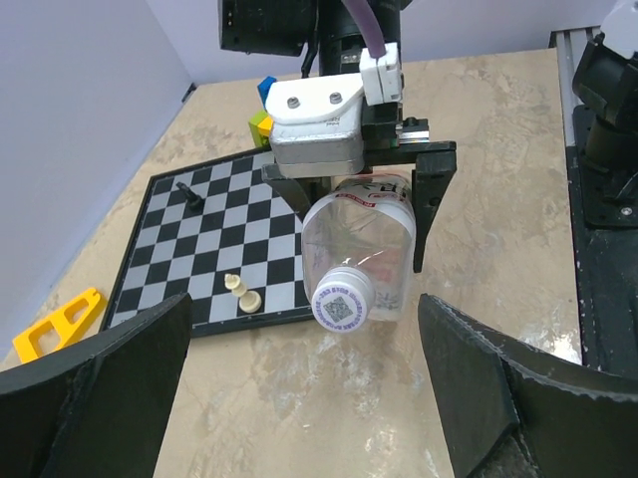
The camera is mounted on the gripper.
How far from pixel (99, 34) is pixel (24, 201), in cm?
32.5 centimetres
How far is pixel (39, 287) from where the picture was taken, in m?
0.605 metres
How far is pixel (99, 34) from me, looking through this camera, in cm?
67.7 centimetres
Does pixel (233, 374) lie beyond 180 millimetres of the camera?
yes
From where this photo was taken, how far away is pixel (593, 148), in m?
0.429 metres
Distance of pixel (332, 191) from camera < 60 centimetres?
yes
